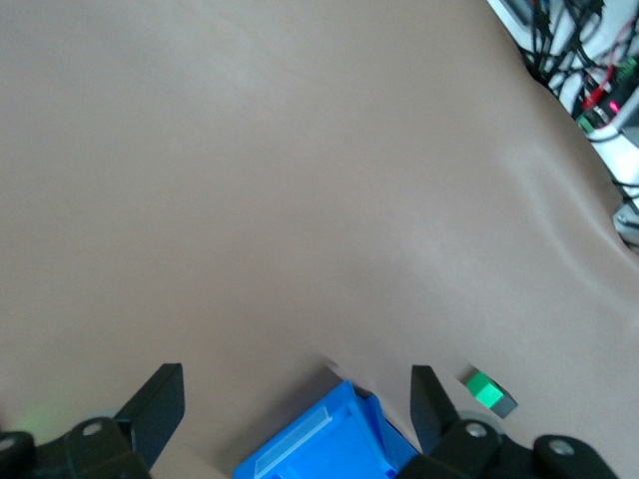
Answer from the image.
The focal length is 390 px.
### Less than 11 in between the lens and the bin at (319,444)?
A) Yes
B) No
B

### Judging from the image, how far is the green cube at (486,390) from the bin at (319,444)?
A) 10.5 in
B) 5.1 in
A

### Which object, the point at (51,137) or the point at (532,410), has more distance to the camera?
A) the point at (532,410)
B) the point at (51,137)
A

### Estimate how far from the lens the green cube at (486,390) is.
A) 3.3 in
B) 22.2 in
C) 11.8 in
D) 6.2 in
B

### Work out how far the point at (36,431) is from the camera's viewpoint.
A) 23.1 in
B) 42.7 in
A

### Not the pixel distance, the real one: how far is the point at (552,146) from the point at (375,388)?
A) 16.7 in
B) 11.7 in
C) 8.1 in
A

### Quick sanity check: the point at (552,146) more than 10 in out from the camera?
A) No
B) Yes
B

